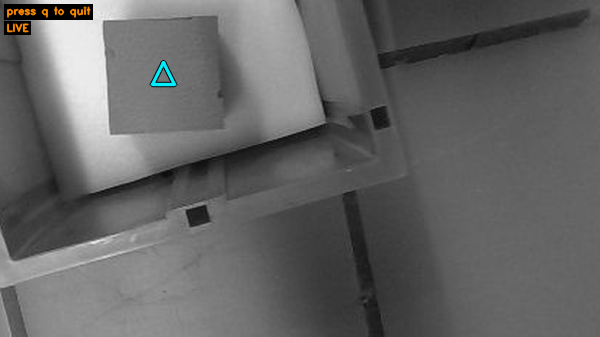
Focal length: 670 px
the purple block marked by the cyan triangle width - 0.060 m
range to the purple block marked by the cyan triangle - 0.355 m
